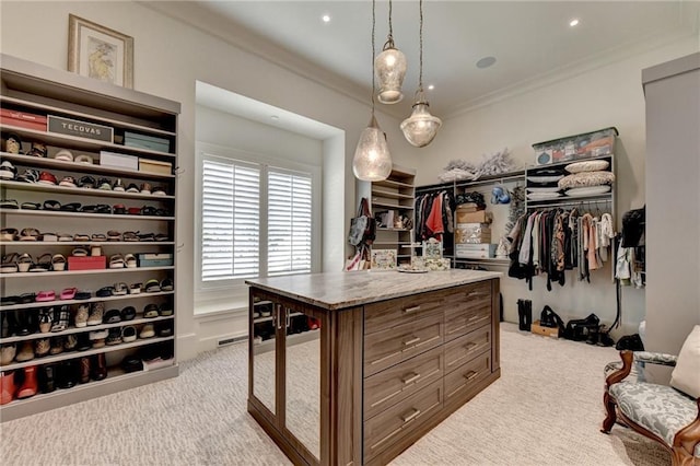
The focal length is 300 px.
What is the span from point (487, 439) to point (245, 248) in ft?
10.9

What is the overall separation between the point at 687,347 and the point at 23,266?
166 inches

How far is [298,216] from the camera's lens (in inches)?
183

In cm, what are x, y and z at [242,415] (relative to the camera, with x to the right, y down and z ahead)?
(-76, 129, 214)

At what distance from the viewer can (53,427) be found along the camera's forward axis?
6.52ft

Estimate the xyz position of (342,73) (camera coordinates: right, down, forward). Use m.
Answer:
(-0.10, -2.23, 4.23)

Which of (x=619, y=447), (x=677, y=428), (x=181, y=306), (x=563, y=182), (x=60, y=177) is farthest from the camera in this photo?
(x=563, y=182)

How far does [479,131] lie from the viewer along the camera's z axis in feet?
16.5

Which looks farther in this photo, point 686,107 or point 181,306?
point 181,306

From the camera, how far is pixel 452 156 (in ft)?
17.6

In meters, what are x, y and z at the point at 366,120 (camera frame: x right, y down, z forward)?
(0.28, -1.82, 4.91)

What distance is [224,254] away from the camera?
3898mm

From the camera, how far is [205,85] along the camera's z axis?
3.28 metres

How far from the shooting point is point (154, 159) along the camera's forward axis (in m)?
2.83

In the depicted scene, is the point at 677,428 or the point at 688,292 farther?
the point at 688,292

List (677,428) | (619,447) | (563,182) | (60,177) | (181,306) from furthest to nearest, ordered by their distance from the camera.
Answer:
(563,182), (181,306), (60,177), (619,447), (677,428)

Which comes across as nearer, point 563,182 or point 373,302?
point 373,302

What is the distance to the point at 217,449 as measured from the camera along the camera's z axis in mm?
1789

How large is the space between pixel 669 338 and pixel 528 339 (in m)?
2.07

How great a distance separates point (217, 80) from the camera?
11.0ft

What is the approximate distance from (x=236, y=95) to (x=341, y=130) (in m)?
1.59

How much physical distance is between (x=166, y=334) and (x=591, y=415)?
341cm

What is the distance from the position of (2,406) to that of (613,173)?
18.9ft
